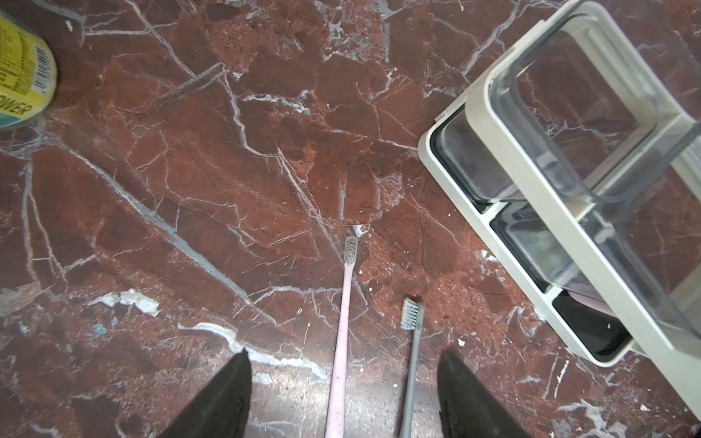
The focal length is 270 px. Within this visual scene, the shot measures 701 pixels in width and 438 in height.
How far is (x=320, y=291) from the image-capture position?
222 millimetres

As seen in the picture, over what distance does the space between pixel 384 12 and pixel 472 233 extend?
0.629ft

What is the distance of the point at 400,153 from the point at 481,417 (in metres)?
0.188

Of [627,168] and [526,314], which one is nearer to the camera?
[627,168]

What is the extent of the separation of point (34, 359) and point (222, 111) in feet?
0.768

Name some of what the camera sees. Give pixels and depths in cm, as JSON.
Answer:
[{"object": "slim grey toothbrush", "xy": [412, 373], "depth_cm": 22.0}, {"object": "slim pink plastic toothbrush", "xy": [340, 349], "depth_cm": 21.7}, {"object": "red marble bench", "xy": [210, 161], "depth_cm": 21.6}]

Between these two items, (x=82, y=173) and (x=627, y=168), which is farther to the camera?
(x=82, y=173)

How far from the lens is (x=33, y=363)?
204mm

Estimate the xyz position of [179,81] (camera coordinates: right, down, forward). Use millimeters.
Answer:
(-140, -106, 214)

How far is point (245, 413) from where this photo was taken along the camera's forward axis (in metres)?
0.091

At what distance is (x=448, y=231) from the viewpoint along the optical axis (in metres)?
0.232

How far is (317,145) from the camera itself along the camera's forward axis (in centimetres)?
22.3

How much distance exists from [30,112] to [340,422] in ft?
1.093

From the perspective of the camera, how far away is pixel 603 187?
0.440 feet

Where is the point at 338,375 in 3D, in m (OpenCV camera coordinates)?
(-0.010, 0.116, 0.216)

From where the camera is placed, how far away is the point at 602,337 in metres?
0.229

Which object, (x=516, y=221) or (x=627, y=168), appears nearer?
(x=627, y=168)

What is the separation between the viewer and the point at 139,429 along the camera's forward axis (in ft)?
0.691
